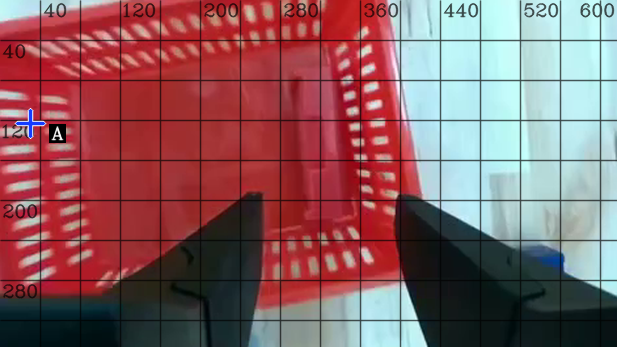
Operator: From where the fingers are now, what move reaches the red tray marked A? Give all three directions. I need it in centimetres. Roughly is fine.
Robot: 12 centimeters to the left, 0 centimeters up and 7 centimeters forward to reach the red tray marked A.
